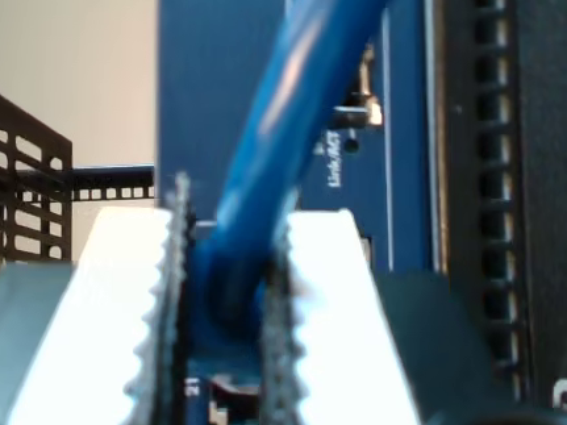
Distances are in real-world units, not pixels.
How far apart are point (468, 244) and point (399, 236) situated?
0.015 meters

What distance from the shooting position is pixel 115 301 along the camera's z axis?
0.083 metres

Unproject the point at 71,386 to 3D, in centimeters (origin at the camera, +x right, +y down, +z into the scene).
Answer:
(-1.9, 1.5, 7.0)

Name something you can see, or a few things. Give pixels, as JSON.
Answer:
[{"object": "cable", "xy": [271, 121]}]

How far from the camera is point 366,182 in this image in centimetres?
13.1

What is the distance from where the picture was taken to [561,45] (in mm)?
119

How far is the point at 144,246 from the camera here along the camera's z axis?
0.313 ft

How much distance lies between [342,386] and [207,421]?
6.3cm

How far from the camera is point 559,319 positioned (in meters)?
0.113

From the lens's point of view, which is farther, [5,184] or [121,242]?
[5,184]

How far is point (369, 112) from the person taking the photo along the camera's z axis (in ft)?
0.436

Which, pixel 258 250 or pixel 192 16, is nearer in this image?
pixel 258 250

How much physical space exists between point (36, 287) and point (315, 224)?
0.116ft

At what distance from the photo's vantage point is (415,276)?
0.303ft

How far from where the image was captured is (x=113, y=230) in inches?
3.89

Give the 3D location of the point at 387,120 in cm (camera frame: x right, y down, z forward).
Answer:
(1.7, -1.5, 13.2)

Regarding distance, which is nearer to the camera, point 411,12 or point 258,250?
point 258,250
